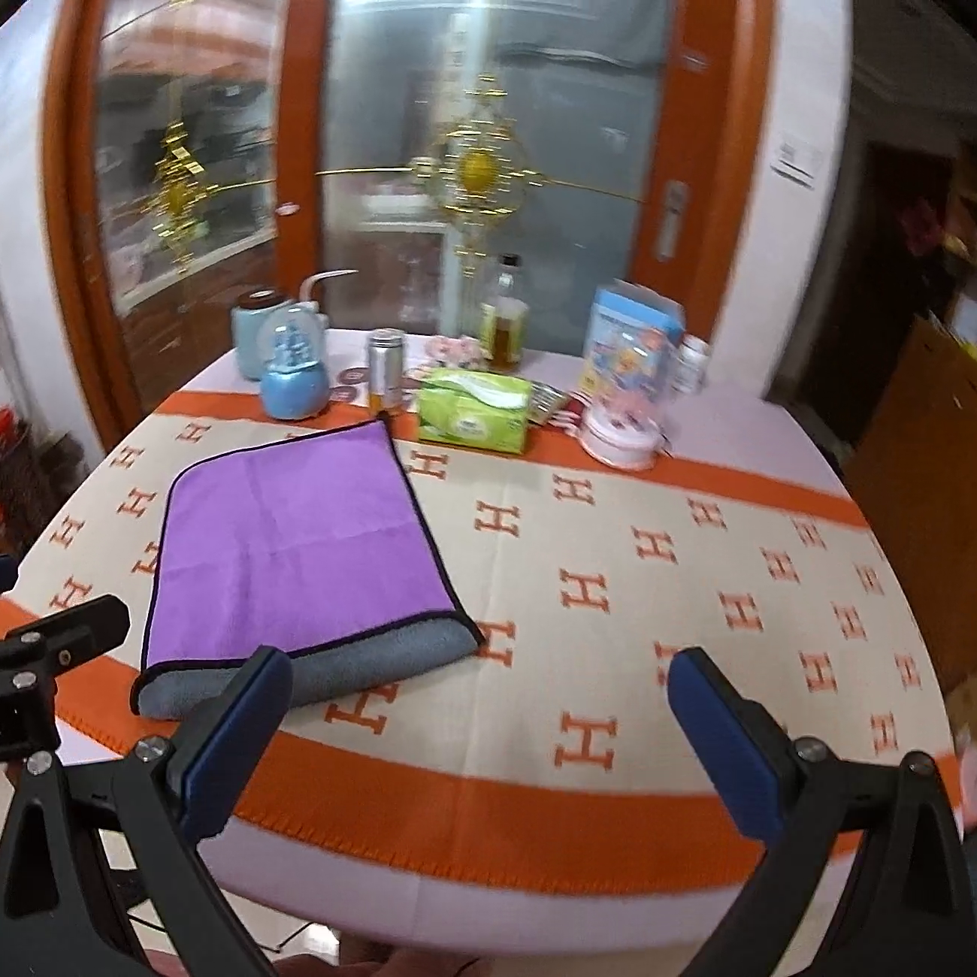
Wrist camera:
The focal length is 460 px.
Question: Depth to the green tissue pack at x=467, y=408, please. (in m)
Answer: 0.538 metres

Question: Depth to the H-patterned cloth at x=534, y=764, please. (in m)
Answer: 0.302 metres

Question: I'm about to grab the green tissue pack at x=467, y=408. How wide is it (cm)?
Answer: 13.3 centimetres

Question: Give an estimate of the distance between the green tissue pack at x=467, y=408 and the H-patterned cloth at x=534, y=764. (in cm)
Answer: 39.5 centimetres

